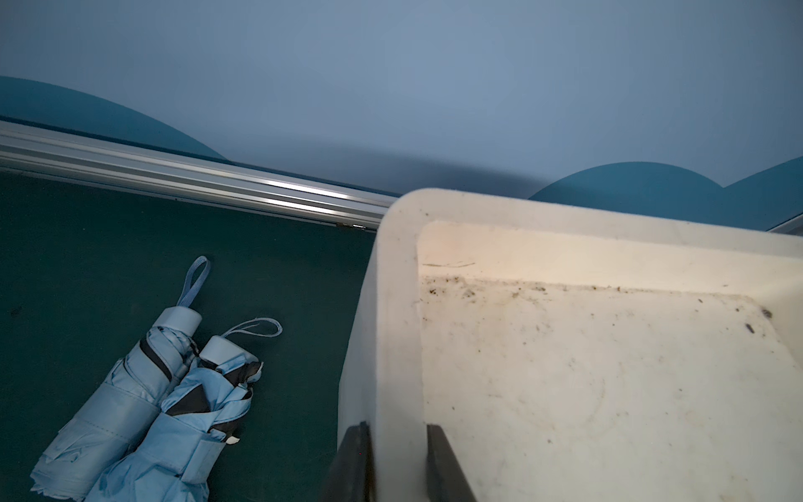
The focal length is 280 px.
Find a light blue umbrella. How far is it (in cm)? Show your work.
Pixel: (107, 427)
Edges: (112, 368), (159, 406)
Span in the image = sqrt((159 - 112)**2 + (406 - 368)**2) = 60 px
Actual span ~ 5.3 cm
Depth = focal length * actual span / span in the image = 280 * 5.3 / 60 = 24.7 cm
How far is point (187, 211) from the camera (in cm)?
37.5
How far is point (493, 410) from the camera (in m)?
0.123
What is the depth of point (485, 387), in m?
0.127
